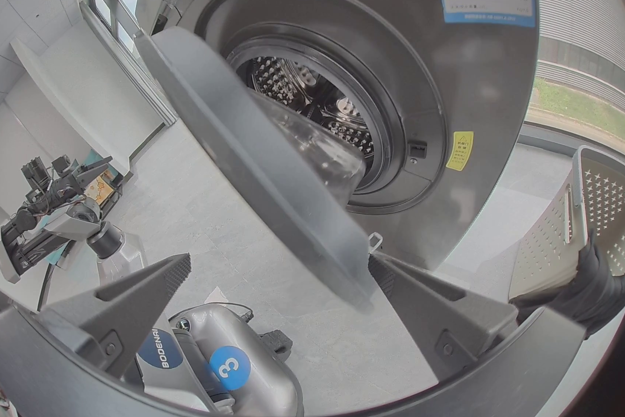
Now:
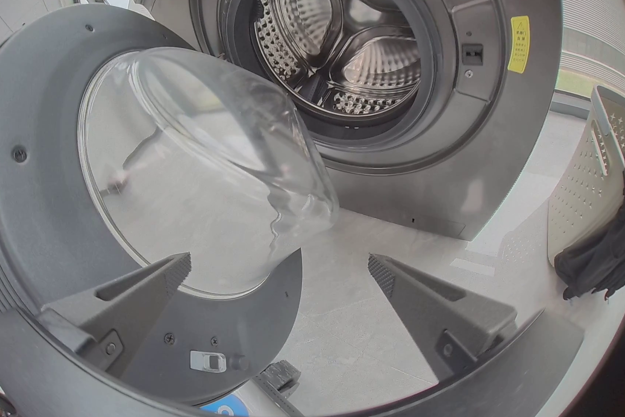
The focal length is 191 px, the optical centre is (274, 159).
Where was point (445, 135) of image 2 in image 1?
[396, 196]
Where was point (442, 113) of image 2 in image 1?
[392, 182]
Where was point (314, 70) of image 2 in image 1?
[310, 99]
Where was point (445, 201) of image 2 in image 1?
[403, 239]
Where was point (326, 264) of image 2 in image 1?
[305, 274]
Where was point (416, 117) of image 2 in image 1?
[371, 180]
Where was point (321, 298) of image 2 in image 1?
[298, 303]
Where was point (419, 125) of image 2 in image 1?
[375, 186]
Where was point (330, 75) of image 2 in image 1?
[324, 106]
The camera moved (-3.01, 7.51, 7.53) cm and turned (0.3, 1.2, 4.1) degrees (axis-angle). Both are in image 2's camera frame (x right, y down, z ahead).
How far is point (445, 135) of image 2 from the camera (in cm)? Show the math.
Same point in image 1: (396, 196)
Lens distortion: too large to triangulate
Depth by eye ~ 18.8 cm
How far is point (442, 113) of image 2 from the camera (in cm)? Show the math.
Same point in image 1: (392, 182)
Lens distortion: too large to triangulate
Depth by eye ~ 17.3 cm
